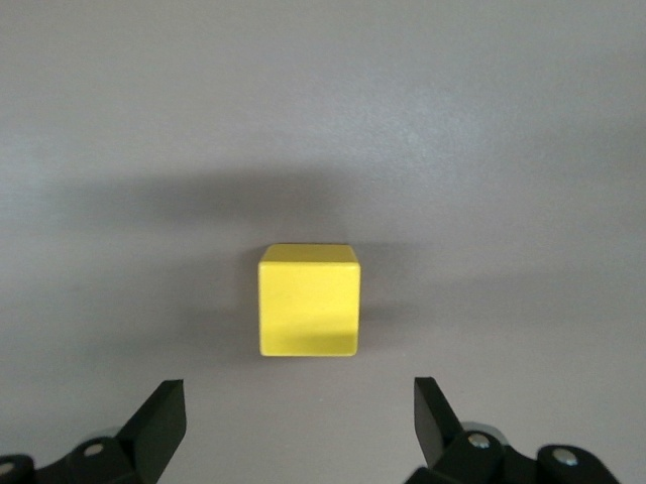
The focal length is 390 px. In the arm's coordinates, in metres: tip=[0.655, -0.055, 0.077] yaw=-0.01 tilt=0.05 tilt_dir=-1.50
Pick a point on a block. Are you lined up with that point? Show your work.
Block: pixel (308, 299)
Where the gripper would land: (303, 348)
Gap right in the picture ≈ 0.003 m
Gap up in the picture ≈ 0.025 m
Picture right, in the arm's axes = (cos(yaw), sin(yaw)) = (cos(-0.01), sin(-0.01)) = (1.000, -0.010)
Picture up, in the arm's axes = (-sin(yaw), cos(yaw)) = (0.010, 1.000)
Move = gap right * picture right + gap up * picture up = 0.003 * (1.000, -0.010) + 0.025 * (0.010, 1.000) = (0.003, 0.025) m
Target = tip + move = (0.655, -0.055) + (0.003, 0.025) = (0.658, -0.030) m
Length of the move = sqrt(0.003^2 + 0.025^2) = 0.025 m
Lined up (within 0.02 m)? 0.025 >= 0.02, so no
